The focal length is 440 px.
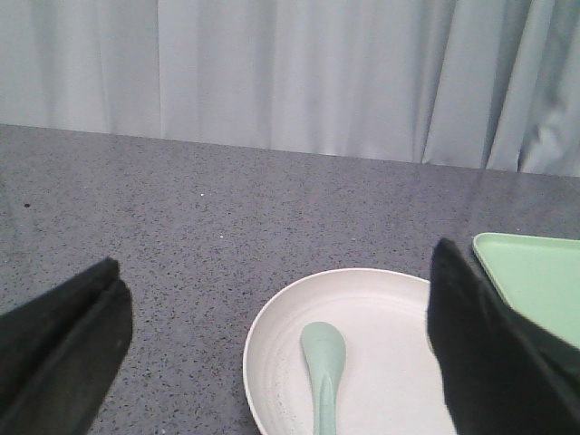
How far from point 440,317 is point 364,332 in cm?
30.4

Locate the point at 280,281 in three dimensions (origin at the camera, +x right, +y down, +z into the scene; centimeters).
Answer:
(-1.0, 8.4, 44.5)

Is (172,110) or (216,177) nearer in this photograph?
(216,177)

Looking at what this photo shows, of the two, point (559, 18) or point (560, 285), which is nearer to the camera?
point (560, 285)

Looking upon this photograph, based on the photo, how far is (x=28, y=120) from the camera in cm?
73.3

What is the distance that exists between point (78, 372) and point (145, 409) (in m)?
0.266

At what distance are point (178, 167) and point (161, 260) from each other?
23.2cm

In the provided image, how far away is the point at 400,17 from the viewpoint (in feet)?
2.137

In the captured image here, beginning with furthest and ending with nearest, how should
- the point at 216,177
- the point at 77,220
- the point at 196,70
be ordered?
1. the point at 196,70
2. the point at 216,177
3. the point at 77,220

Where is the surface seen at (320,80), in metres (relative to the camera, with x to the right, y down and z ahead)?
(0.047, -0.184, 0.700)

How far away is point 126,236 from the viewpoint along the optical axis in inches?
19.20

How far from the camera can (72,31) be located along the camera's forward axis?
66.5 cm

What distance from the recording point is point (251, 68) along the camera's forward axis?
2.269 ft

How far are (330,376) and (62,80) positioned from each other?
62.0cm

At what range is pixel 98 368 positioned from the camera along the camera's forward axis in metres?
0.084

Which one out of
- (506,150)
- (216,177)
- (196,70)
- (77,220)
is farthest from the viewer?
(506,150)

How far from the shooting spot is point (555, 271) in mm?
497

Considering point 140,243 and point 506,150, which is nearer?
point 140,243

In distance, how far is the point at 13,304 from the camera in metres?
0.385

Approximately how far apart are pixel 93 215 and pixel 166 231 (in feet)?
0.302

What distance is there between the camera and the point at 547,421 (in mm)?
66

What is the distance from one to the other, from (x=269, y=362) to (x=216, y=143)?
473 millimetres

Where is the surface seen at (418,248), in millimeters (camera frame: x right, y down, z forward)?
(149, 60, 521)
